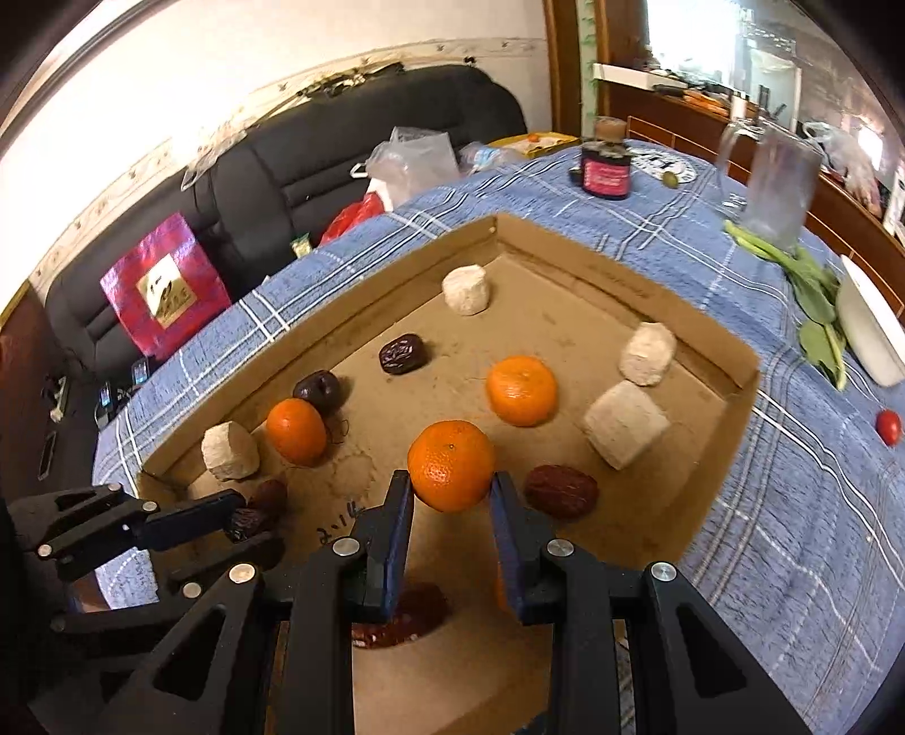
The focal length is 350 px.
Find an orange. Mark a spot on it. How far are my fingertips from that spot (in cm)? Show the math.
Where the fingertips would meet: at (450, 485), depth ≈ 12.9 cm
Orange: at (451, 458), depth ≈ 11.1 cm
Forward = object depth - fingertip depth = 11.1 - 12.9 = -1.8 cm
Right of the fingertips ≈ 0.0 cm
Down from the fingertips ≈ -1.4 cm
Total distance = sqrt(forward^2 + right^2 + down^2) = sqrt((-1.8)^2 + 0.0^2 + (-1.4)^2) = 2.3 cm
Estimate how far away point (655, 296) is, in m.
0.17
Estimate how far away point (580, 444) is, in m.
0.16
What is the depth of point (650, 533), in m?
0.13
